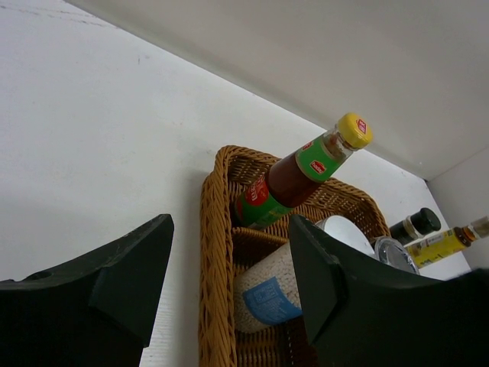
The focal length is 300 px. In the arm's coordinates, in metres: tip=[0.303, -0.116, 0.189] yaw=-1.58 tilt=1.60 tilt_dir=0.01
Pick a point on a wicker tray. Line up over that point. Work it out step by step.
Wicker tray: pixel (230, 248)
Going straight down, the gripper lands at: (130, 319)
Offset right in the picture ≈ 0.064 m
Offset up in the picture ≈ 0.061 m
Picture right, in the arm's axes = (cos(yaw), sin(yaw)) = (cos(-1.58), sin(-1.58)) = (-0.009, -1.000)
Picture up, in the arm's axes = (-sin(yaw), cos(yaw)) = (1.000, -0.009)
Move = offset right × picture right + offset up × picture up = 0.064 × (-0.009, -1.000) + 0.061 × (1.000, -0.009) = (0.060, -0.065) m
Target = tip + move = (0.303, -0.116) + (0.060, -0.065) = (0.363, -0.181) m
Length of the move = √(0.060² + (-0.065)²) = 0.088 m
Lined up before moving (within 0.02 m)? 0.088 ≥ 0.02, so no
